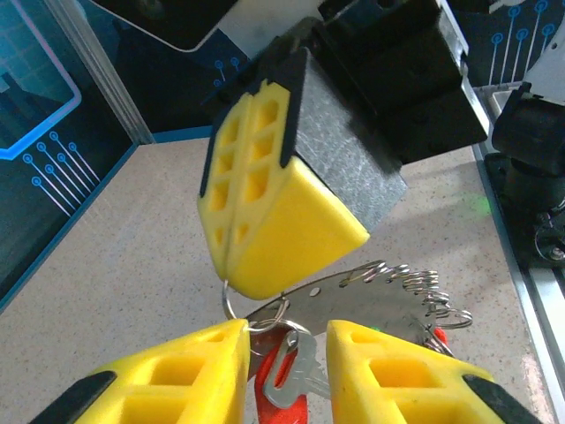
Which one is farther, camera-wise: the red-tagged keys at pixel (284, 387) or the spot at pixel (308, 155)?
the red-tagged keys at pixel (284, 387)
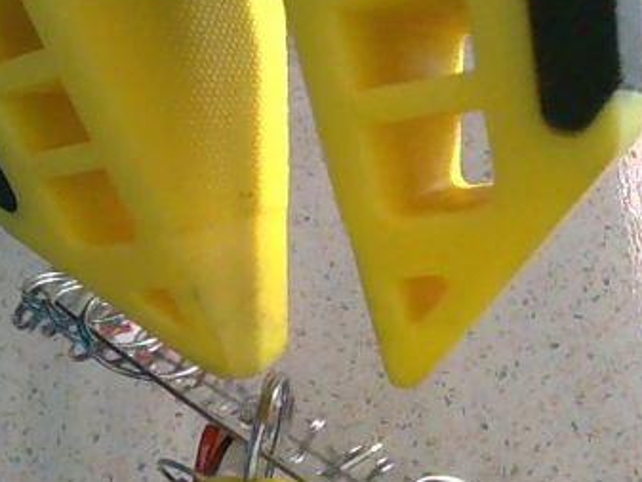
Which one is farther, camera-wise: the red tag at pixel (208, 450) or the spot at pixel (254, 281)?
the red tag at pixel (208, 450)
